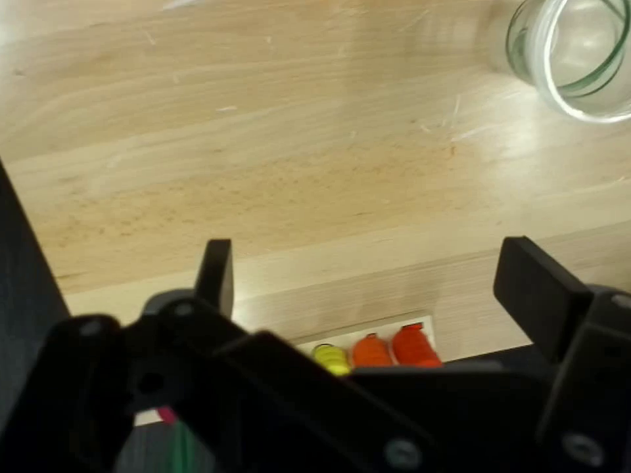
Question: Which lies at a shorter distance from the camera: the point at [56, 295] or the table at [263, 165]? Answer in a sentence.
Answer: The table at [263, 165] is nearer the lens.

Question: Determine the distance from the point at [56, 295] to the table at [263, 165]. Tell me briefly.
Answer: About 1265 mm.

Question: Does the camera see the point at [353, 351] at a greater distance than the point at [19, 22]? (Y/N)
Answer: Y

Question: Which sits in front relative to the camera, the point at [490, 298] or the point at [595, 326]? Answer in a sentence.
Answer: The point at [595, 326] is nearer the lens.

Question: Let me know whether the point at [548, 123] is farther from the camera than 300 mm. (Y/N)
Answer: Y

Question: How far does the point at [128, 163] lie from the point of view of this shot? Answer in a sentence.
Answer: I'd say 411 mm.

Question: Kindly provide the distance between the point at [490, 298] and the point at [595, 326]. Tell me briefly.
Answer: Approximately 426 mm.

